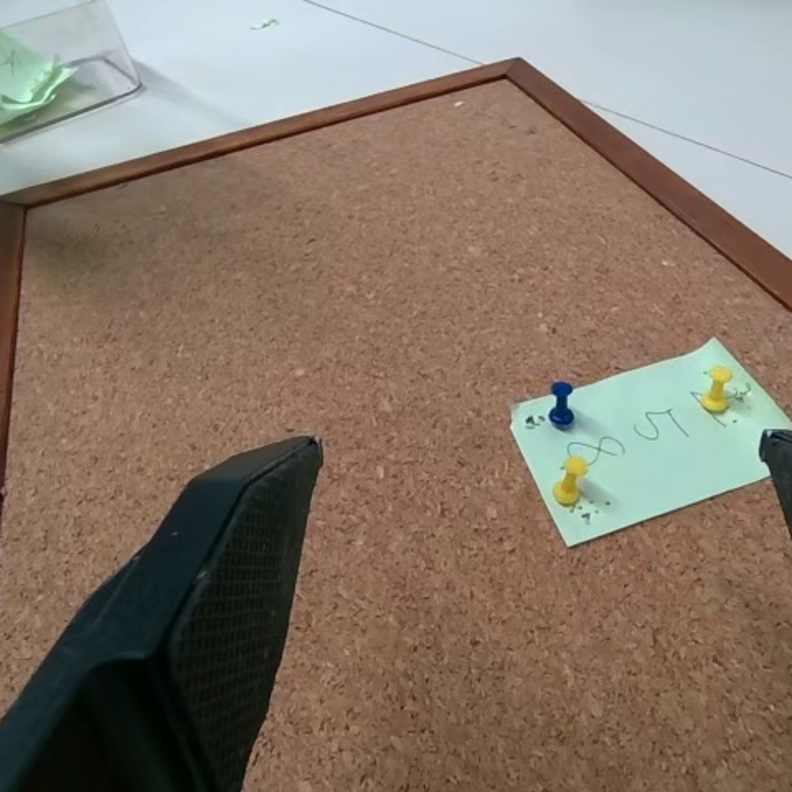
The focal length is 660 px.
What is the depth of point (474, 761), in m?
0.14
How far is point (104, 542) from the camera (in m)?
0.18
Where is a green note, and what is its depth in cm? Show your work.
Pixel: (659, 438)
Endpoints: (533, 479), (770, 396)
Span in pixels = √((770 − 533)² + (479 − 396)²) = 251 px
Real span ≈ 7.8 cm
Depth = focal length × real span ÷ span in pixels = 660 × 7.8 ÷ 251 = 20.5 cm
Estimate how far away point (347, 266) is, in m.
0.26
